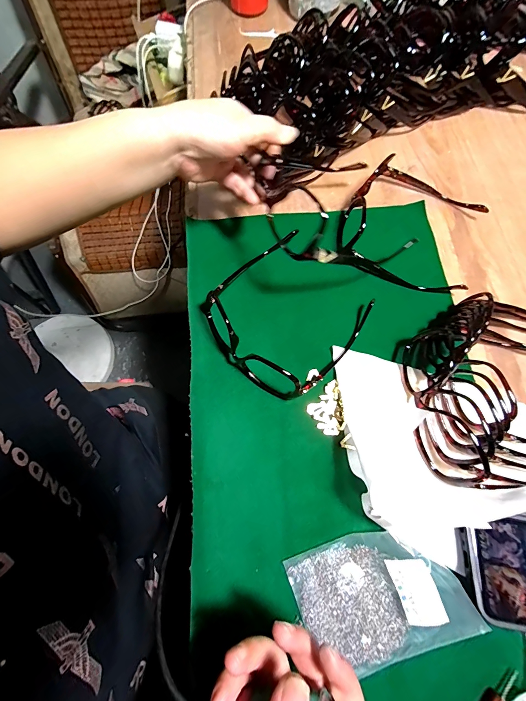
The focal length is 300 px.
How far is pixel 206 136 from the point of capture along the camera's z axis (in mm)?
233

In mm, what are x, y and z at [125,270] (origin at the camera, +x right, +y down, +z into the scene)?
(-418, -243, 881)

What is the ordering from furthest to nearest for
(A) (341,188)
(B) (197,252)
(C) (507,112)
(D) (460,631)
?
(C) (507,112) > (A) (341,188) > (B) (197,252) > (D) (460,631)

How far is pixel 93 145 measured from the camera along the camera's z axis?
22.7cm

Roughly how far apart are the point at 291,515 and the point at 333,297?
227 mm

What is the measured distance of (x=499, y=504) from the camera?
260 millimetres

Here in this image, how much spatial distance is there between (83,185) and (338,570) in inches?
15.36

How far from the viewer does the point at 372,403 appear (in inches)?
11.77

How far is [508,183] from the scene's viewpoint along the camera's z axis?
1.305ft

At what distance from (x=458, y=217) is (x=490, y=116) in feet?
0.652

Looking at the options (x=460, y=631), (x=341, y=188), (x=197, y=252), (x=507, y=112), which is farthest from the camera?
(x=507, y=112)

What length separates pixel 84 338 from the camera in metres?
1.073

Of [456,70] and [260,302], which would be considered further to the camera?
[456,70]

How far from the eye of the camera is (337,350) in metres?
0.321

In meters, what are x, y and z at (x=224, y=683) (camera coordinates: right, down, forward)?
(-0.023, 0.195, 0.184)

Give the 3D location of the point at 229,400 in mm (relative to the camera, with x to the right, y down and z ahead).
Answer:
(-35, 51, 308)

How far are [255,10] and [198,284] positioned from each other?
20.62 inches

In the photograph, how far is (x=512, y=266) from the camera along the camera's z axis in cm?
36.2

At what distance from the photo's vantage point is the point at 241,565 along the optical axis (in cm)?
27.0

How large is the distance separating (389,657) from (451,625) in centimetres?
5.5

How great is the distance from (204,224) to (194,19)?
1.407 ft

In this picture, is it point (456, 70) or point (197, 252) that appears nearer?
point (197, 252)

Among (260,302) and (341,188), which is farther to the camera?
(341,188)
